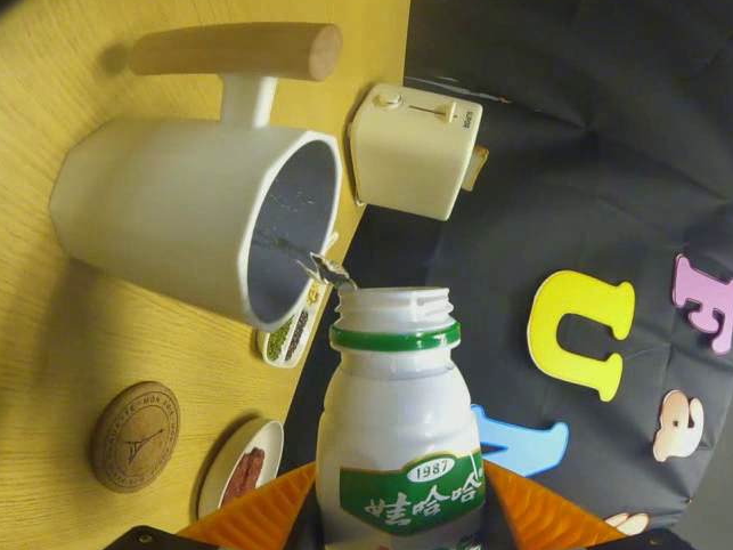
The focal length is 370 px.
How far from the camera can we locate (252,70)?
72mm

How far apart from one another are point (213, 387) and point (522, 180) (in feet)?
2.545

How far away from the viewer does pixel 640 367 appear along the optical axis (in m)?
0.664

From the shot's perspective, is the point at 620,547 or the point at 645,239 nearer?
the point at 620,547

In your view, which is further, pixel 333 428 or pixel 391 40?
pixel 391 40

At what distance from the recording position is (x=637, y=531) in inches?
21.59

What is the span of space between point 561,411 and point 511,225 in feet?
1.542

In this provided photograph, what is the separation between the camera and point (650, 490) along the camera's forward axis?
0.580 meters

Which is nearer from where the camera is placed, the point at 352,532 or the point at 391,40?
the point at 352,532

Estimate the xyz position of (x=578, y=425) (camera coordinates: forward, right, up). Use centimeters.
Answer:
(64.4, 45.2, -35.9)

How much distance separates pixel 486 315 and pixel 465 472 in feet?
2.165

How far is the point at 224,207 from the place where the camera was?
0.256 feet

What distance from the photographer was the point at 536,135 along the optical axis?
2.615ft

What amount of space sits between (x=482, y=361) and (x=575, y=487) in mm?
422

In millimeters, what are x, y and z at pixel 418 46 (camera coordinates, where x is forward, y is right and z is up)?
(683, 97, 596)

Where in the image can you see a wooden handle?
(238, 50)

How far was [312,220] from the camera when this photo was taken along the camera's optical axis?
135 mm

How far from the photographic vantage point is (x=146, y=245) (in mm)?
85

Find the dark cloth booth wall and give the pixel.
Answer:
(637, 99)
